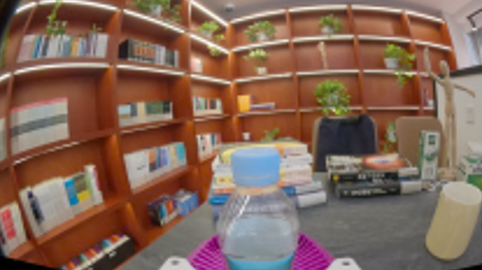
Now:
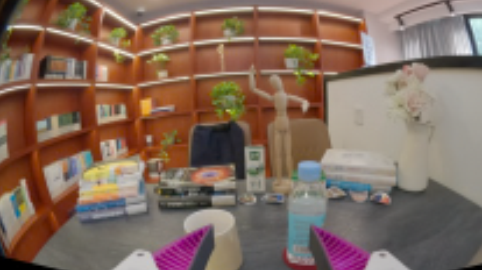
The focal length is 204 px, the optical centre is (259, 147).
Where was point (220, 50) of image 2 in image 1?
[320, 47]
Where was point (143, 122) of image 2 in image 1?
[240, 118]
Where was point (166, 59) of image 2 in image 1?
[264, 55]
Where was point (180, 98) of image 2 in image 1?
[281, 96]
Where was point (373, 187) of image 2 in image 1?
out of view
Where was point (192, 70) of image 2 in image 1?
[293, 67]
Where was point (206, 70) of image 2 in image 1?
[307, 68]
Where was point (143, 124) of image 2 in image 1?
[240, 121]
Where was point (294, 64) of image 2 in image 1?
[394, 63]
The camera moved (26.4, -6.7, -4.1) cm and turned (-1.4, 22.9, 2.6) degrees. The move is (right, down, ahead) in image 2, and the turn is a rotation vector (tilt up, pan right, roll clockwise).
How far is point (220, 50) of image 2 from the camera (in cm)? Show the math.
Match in image 1: (320, 47)
Lens distortion: too large to triangulate
Estimated depth ≈ 218.4 cm
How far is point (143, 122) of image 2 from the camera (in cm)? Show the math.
Match in image 1: (240, 118)
Lens distortion: too large to triangulate
Estimated depth ≈ 234.1 cm
